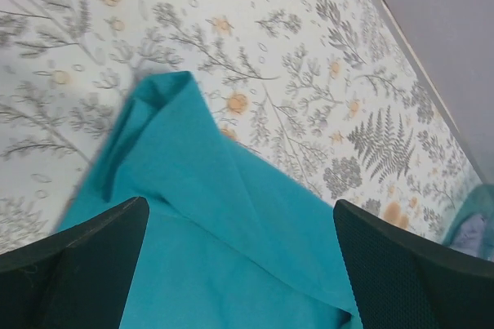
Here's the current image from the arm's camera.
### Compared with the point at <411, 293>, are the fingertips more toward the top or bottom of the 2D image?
top

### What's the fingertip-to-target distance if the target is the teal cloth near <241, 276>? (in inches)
8.1 in

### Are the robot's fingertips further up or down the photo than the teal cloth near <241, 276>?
up

